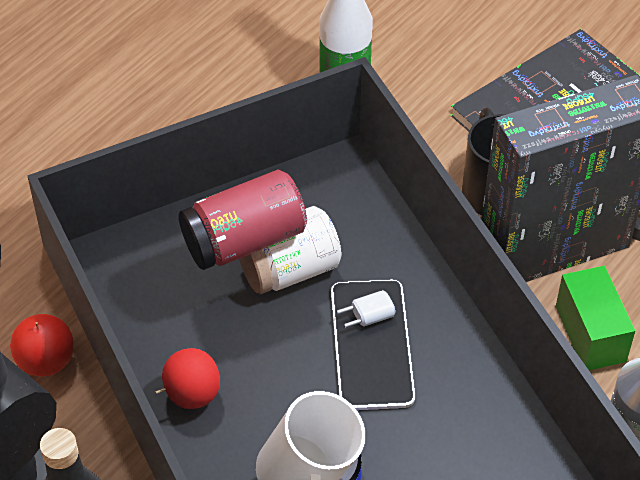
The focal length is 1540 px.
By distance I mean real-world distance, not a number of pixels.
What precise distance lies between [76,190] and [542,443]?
1.843 feet

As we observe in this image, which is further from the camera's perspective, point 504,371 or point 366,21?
point 366,21

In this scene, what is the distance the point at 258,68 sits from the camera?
74.07 inches

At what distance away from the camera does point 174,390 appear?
1.538m

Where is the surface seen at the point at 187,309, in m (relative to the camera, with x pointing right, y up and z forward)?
(-0.143, -0.075, 1.654)

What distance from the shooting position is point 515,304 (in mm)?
1554

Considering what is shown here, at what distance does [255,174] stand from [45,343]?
1.130ft

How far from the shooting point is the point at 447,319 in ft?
5.402

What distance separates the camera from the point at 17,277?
5.523ft

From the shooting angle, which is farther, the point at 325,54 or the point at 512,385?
the point at 325,54

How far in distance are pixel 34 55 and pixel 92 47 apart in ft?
0.235

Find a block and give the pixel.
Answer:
[595,317]

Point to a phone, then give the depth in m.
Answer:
(372, 350), 1.612 m

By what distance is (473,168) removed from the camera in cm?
169.4

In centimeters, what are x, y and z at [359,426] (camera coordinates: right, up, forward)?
(3.6, -17.2, 141.3)

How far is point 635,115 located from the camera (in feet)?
5.028

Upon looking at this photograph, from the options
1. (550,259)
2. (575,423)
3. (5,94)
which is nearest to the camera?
(575,423)

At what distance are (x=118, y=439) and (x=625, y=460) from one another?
50.5 centimetres

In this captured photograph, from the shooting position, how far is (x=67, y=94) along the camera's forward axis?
6.081ft
